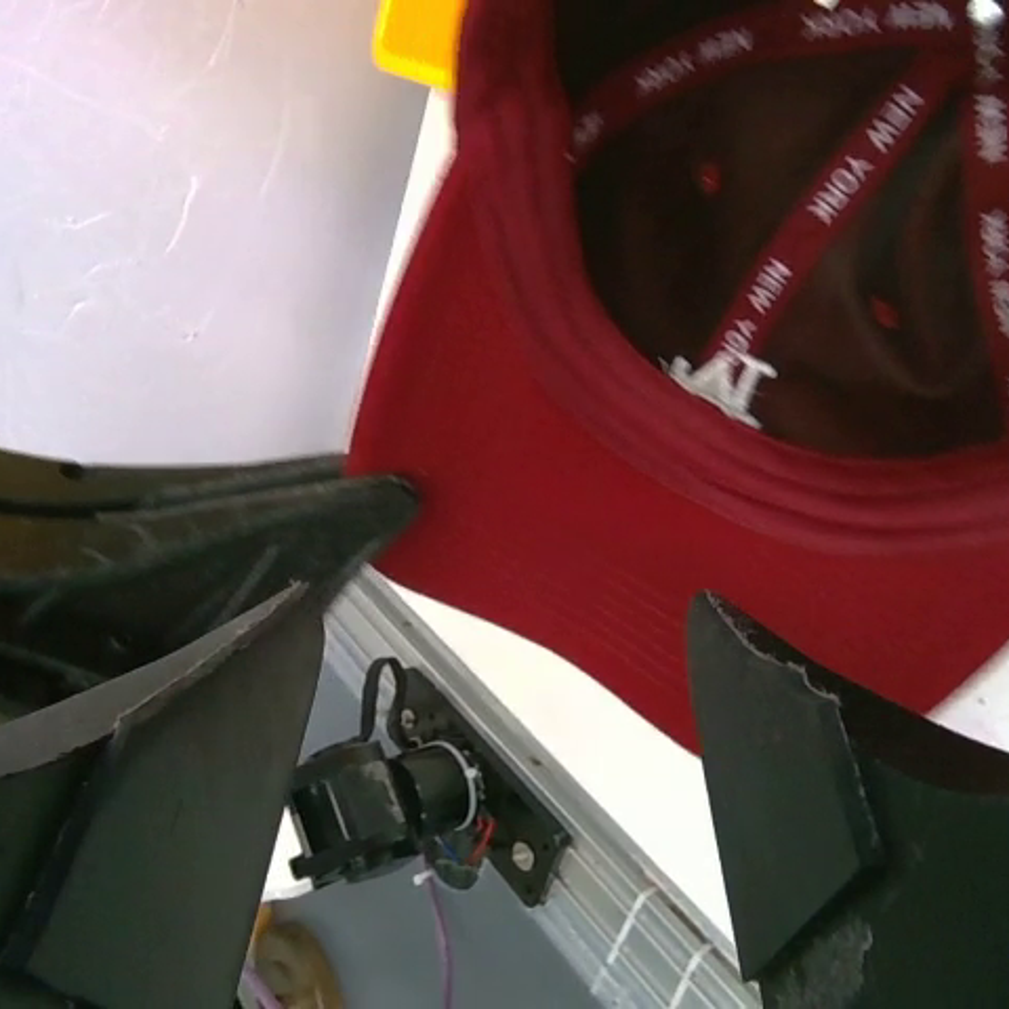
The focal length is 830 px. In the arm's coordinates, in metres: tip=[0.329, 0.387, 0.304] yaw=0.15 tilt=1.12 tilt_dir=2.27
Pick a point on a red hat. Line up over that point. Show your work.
Red hat: pixel (799, 310)
Spot straight below the gripper: (807, 577)
Gap right in the image ≈ -0.008 m
Gap up in the image ≈ 0.075 m
Image right, in the arm's axes = (cos(yaw), sin(yaw)) = (cos(0.15), sin(0.15)) = (0.989, 0.149)
Image up, in the arm's axes = (-sin(yaw), cos(yaw)) = (-0.149, 0.989)
Move = gap right × image right + gap up × image up = -0.008 × (0.989, 0.149) + 0.075 × (-0.149, 0.989) = (-0.019, 0.073) m
New position = tip + move = (0.329, 0.387) + (-0.019, 0.073) = (0.310, 0.460) m
Distance to move = √((-0.019)² + 0.073²) = 0.075 m
Lined up before moving (within 0.02 m)? 0.075 ≥ 0.02, so no
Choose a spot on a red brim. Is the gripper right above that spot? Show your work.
Red brim: pixel (543, 534)
Spot straight below the gripper: (807, 577)
Gap right in the image ≈ -0.063 m
Gap up in the image ≈ 0.011 m
Image right, in the arm's axes = (cos(yaw), sin(yaw)) = (cos(0.15), sin(0.15)) = (0.989, 0.149)
Image up, in the arm's axes = (-sin(yaw), cos(yaw)) = (-0.149, 0.989)
Move = gap right × image right + gap up × image up = -0.063 × (0.989, 0.149) + 0.011 × (-0.149, 0.989) = (-0.064, 0.001) m
New position = tip + move = (0.329, 0.387) + (-0.064, 0.001) = (0.265, 0.388) m
Distance to move = √((-0.064)² + 0.001²) = 0.064 m
Lined up (within 0.02 m)? 0.064 ≥ 0.02, so no
